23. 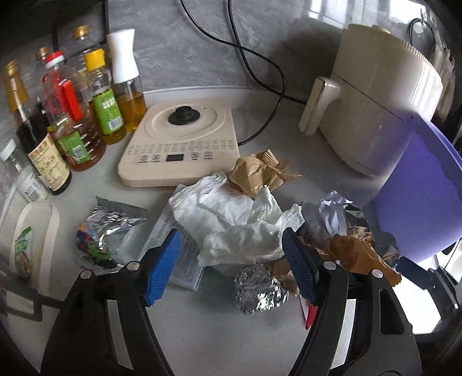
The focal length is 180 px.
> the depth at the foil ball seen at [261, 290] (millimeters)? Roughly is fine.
About 118 mm
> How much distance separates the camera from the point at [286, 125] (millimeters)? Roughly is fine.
About 341 mm
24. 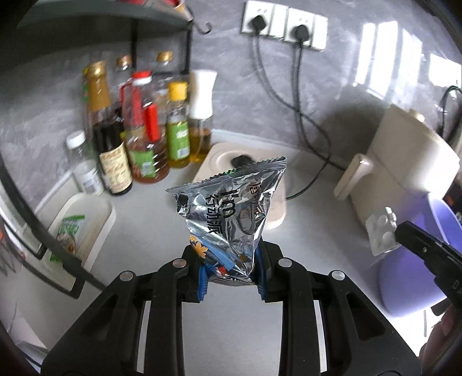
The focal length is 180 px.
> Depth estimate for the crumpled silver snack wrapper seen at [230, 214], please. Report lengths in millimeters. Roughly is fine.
About 90 mm
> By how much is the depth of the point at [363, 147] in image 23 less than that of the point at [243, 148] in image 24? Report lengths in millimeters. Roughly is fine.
201 mm
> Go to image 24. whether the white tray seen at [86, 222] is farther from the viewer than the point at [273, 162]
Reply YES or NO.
YES
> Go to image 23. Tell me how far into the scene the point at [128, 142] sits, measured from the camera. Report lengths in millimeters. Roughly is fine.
About 291 mm
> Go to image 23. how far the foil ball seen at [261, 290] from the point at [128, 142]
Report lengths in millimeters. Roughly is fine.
About 323 mm
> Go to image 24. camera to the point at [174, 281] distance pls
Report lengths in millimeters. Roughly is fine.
About 66 mm
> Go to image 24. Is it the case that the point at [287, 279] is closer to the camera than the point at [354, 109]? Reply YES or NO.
YES
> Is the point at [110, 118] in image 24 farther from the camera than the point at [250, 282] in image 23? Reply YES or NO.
YES
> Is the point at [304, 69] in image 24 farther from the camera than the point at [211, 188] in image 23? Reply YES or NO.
YES
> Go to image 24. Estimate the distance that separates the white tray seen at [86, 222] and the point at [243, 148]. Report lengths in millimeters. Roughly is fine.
About 376 mm
